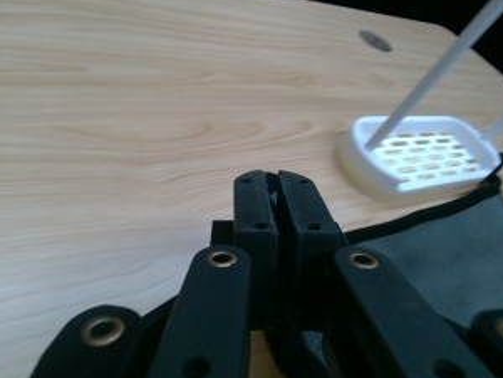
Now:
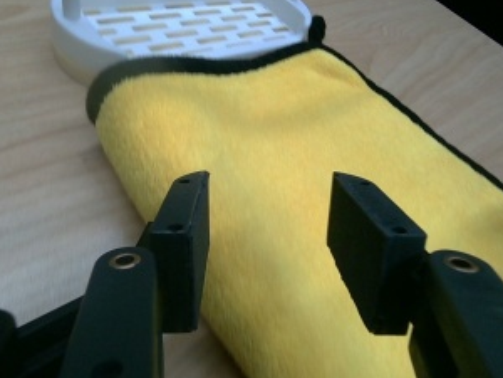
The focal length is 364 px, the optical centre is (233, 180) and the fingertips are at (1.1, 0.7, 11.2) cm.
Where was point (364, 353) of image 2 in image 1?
out of view
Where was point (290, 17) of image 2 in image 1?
[480, 154]
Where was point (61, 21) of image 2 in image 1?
[363, 150]
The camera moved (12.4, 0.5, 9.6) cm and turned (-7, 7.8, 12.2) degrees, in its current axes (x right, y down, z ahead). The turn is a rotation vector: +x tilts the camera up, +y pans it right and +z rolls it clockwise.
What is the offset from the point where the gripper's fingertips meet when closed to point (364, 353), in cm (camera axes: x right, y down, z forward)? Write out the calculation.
Match in image 1: out of view, so can't triangulate
Depth by eye ≈ 10.6 cm
Right of the camera = (x - centre x) × depth / focal length = (364 - 233) × 10.6 / 364 = 3.8 cm
Down from the camera = (y - centre y) × depth / focal length = (353 - 180) × 10.6 / 364 = 5.0 cm
From the fingertips = (right, down, depth) - fingertips = (3.8, 5.0, 10.6) - (1.1, 0.7, 11.2) = (2.7, 4.3, -0.6) cm
Is that point where the fingertips would close? no
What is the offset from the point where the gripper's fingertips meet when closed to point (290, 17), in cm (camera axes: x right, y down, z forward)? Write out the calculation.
Match in image 1: (480, 154)
Lens distortion: small
With the camera's turn undone = (480, 154) rotated by (7, -7.8, -12.2) degrees = (404, 68)
Parallax in x = 404 - 290 = 114 px
Pixels from centre = 404 - 233 = 171 px
Depth = (focal length × move right - pixels from centre × move ahead) / parallax = (364 × 12.4 - 171 × 9.6) / 114 = (4513.6 - 1641.6) / 114 = 2872 / 114 = 25.2 cm
Right of the camera = (x - centre x) × depth / focal length = (290 - 233) × 25.2 / 364 = 3.9 cm
Down from the camera = (y - centre y) × depth / focal length = (17 - 180) × 25.2 / 364 = -11.3 cm
From the fingertips = (right, down, depth) - fingertips = (3.9, -11.3, 25.2) - (1.1, 0.7, 11.2) = (2.8, -12.0, 14.0) cm
Is that point where the fingertips would close? no
